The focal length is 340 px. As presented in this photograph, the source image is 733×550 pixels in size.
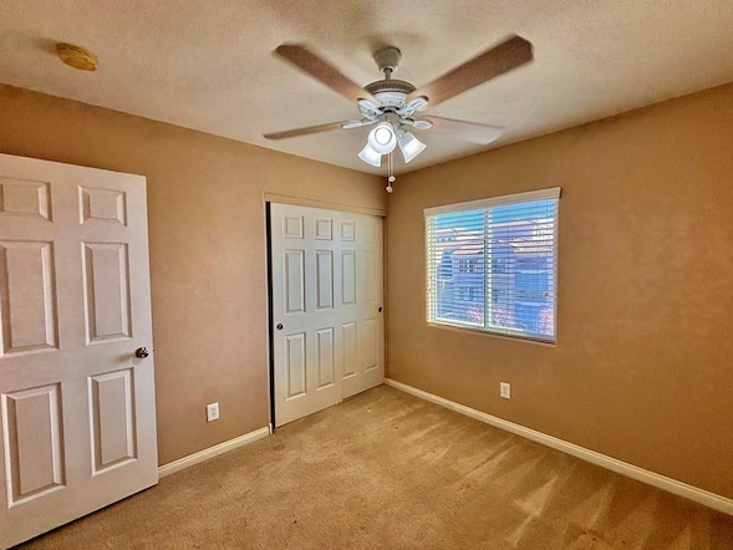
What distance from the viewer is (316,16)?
1.31 m

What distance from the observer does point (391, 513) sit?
1.90 metres

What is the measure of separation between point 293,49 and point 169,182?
164 cm

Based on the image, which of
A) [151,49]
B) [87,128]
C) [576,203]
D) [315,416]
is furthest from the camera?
[315,416]

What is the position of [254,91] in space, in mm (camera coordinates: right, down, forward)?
(-622, -1018, 1867)

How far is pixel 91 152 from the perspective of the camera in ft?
6.58

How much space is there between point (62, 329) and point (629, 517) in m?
3.25

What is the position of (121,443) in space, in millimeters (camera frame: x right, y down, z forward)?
(-1477, 1016, 2020)

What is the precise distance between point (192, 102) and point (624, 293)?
2966 millimetres

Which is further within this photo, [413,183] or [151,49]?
[413,183]

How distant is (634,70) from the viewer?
169 cm

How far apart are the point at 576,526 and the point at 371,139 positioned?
2.25 metres

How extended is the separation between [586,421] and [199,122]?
3403mm

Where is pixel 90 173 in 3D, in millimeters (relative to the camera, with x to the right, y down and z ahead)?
(-1553, -570, 1891)

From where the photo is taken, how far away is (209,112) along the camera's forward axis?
2127 millimetres

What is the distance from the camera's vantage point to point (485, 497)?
2.02 m

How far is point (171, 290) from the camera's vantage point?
7.58ft

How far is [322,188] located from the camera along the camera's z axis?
3.17 meters

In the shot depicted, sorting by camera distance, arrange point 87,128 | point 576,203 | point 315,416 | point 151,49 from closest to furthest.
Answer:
point 151,49
point 87,128
point 576,203
point 315,416

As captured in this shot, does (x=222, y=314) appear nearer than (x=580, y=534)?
No

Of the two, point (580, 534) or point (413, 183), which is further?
point (413, 183)

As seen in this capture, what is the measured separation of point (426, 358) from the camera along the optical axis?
11.4ft

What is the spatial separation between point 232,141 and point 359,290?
181cm
